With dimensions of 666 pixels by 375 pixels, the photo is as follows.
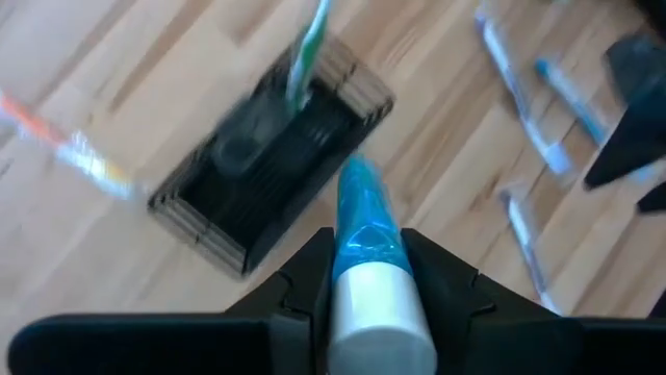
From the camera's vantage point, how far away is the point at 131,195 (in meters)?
0.282

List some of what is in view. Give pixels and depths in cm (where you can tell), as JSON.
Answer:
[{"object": "blue-and-white tube", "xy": [366, 250], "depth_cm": 8.7}, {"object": "green-handled toothbrush", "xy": [305, 52]}]

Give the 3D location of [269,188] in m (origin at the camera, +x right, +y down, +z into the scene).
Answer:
(-0.057, -0.002, 0.292)

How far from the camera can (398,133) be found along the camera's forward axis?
12.95 inches

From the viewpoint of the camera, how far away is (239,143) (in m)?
0.212

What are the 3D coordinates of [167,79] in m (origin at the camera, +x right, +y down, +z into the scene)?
(-0.144, -0.095, 0.286)

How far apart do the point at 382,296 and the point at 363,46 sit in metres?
0.295

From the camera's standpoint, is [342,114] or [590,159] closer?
[342,114]

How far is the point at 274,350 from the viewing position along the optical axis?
40mm

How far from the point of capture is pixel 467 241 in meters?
0.347

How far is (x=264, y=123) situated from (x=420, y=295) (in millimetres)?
167

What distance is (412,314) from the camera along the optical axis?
0.070 m

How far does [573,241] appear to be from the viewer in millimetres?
372

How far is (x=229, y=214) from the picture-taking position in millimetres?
289

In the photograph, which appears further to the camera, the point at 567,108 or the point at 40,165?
the point at 567,108

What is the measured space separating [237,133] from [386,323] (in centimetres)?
17.3

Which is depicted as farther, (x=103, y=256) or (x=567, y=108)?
(x=567, y=108)

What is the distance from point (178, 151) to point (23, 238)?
137 mm
